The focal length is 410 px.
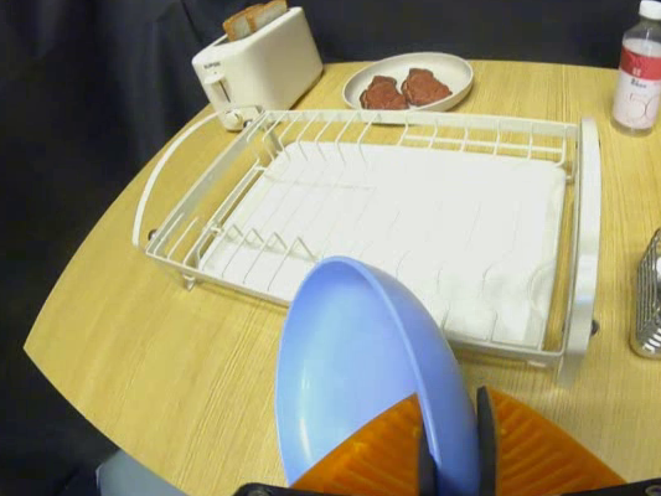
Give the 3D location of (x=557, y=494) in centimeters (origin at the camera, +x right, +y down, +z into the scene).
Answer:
(4.5, 6.8, 6.7)

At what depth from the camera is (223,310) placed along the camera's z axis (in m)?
0.414

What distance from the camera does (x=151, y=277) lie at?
0.502 meters

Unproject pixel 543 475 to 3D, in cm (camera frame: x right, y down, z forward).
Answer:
(4.6, 6.7, 7.6)

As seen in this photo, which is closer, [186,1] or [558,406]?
[558,406]

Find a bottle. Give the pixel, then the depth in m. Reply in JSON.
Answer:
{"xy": [643, 68], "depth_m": 0.294}

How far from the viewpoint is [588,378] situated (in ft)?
0.814

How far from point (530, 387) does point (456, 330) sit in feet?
0.264

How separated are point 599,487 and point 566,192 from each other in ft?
1.206

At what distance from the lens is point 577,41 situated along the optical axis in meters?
0.517

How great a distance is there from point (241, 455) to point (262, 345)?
0.396ft

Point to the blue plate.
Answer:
(350, 372)

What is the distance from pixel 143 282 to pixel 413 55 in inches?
22.67

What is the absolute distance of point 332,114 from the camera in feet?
1.486

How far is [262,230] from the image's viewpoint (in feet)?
1.559

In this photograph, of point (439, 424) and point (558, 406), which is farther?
point (558, 406)

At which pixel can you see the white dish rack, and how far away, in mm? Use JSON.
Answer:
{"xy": [393, 211], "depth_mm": 419}

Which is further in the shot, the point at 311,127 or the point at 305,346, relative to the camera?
the point at 311,127

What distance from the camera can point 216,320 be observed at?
1.343 feet

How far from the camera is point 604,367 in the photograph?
24.7 cm
